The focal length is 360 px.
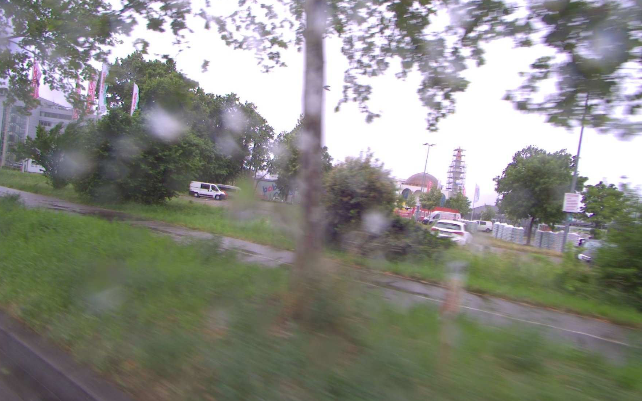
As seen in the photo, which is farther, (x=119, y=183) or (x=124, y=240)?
(x=119, y=183)

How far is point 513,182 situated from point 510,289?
2274 cm

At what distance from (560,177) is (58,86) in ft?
98.2

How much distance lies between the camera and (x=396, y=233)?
38.5ft

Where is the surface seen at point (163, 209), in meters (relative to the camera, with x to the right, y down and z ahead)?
(-7.50, 0.42, 17.27)

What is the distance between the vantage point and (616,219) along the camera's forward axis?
8.89 metres

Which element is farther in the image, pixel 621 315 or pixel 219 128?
pixel 219 128

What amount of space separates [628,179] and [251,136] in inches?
3007

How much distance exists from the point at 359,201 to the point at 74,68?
8.39m

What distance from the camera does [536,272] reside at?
965cm

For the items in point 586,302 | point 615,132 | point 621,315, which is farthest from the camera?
point 586,302

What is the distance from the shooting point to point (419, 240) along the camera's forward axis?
1136 cm

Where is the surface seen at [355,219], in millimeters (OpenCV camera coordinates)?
(1091, 566, 11303)

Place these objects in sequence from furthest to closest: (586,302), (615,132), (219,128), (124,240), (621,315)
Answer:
(219,128), (586,302), (621,315), (124,240), (615,132)

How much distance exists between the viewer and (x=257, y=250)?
411 inches

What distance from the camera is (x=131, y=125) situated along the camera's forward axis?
1795 cm

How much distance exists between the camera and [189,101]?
6.49 meters

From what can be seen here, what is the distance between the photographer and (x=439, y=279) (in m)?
8.97

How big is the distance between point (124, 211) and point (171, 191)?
3.14 metres

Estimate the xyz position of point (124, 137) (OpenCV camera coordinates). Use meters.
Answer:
(-9.62, -2.95, 17.92)

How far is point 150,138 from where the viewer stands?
18282 mm

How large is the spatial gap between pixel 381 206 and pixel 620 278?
6524mm

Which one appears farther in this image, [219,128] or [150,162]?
[219,128]
